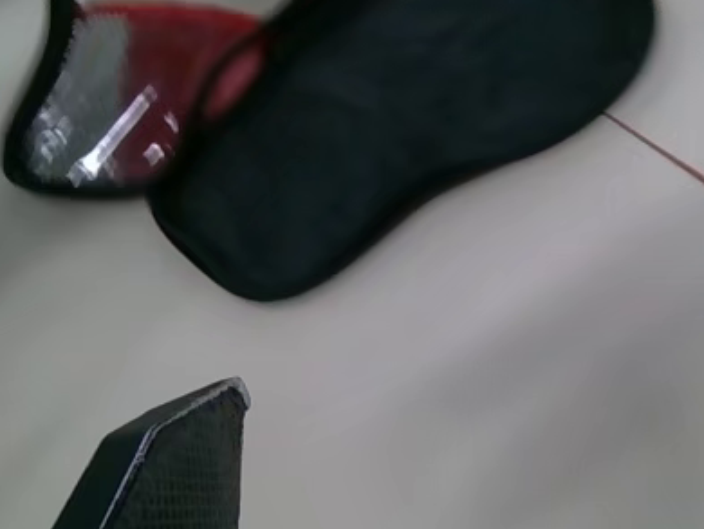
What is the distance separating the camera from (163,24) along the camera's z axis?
1.311ft

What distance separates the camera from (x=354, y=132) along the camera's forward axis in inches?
13.08

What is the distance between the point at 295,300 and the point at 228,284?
30mm

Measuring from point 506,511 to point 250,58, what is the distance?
0.262m

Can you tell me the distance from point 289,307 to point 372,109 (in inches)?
4.31

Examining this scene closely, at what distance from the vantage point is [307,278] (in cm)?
28.6

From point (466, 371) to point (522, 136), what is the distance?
0.371 ft

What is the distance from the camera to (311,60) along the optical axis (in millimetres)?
366

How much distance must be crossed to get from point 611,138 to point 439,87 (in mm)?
83

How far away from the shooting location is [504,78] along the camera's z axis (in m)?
0.331

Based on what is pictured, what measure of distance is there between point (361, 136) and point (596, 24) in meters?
0.122

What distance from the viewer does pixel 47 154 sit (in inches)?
14.48

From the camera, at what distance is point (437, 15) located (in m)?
0.366

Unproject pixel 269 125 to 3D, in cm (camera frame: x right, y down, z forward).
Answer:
(-3.8, -6.5, 34.8)

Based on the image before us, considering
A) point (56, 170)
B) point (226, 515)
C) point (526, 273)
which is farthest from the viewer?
point (56, 170)

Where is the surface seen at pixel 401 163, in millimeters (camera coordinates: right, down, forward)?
(22, -43, 314)

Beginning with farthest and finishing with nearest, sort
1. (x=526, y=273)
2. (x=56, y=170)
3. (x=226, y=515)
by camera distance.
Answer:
(x=56, y=170), (x=526, y=273), (x=226, y=515)

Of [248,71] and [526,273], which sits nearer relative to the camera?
[526,273]

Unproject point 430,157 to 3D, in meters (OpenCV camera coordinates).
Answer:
(0.034, -0.045, 0.312)

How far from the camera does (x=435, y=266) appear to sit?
28.2 cm

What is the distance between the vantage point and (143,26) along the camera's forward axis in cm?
40.3

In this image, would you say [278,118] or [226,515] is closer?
[226,515]
